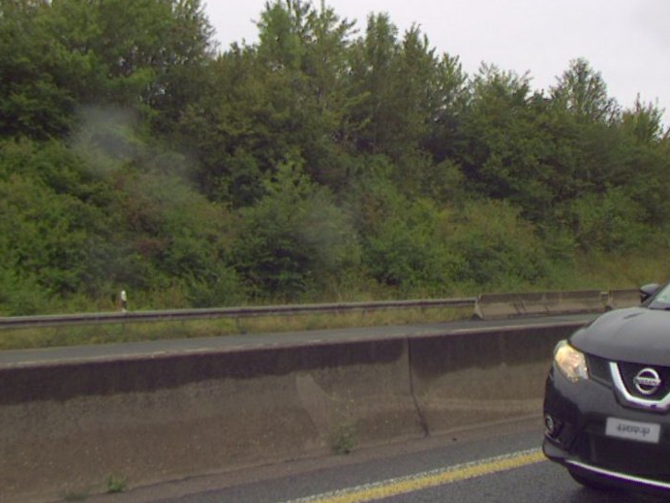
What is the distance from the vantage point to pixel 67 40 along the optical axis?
41.1 metres

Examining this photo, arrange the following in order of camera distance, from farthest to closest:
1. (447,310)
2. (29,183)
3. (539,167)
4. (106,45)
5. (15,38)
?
(539,167), (106,45), (447,310), (15,38), (29,183)

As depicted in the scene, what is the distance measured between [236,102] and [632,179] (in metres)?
30.6

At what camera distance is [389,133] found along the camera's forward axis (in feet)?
182

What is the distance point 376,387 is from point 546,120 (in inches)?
1882

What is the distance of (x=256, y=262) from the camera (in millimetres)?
34186

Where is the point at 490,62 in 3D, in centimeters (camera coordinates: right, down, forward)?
(929, -1090, 5785)

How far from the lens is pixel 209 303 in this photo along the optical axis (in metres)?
31.6

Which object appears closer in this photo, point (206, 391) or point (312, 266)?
point (206, 391)

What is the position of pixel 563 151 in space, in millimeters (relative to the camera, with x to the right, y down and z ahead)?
(13019, -5479, 55155)

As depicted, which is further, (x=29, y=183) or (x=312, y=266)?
(x=312, y=266)

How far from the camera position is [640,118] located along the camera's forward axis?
61.5 m

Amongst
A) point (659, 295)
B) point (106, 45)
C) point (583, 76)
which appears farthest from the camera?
point (583, 76)

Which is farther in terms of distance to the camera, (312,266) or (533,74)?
(533,74)

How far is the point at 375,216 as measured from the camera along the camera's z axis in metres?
41.5

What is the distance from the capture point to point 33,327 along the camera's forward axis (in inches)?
991

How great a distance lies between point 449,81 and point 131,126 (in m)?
21.2

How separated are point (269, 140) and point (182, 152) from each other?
16.0 ft

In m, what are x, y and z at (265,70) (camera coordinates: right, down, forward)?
(-2.97, -7.48, 41.11)

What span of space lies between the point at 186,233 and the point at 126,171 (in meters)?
3.01

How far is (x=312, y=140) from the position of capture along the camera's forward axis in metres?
40.7

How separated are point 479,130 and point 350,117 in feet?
23.7

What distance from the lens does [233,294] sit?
31.8 m
